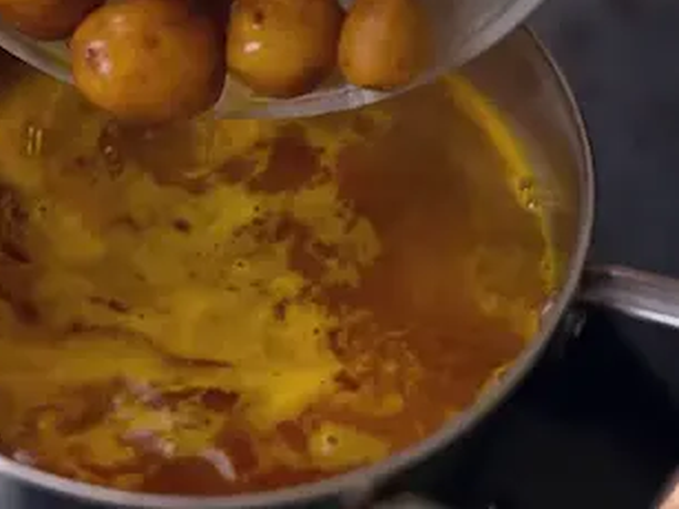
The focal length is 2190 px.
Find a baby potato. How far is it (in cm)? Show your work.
Location: (149, 58)
Opposite edges: (71, 52), (224, 65)
Span in pixels = √((224 − 71)² + (65 − 52)²) = 154 px
Physical span ≈ 4.3 cm
Depth = focal length × physical span ÷ span in pixels = 2190 × 4.3 ÷ 154 = 61.1 cm
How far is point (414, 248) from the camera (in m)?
0.737
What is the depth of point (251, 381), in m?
0.697
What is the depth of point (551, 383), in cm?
75.8
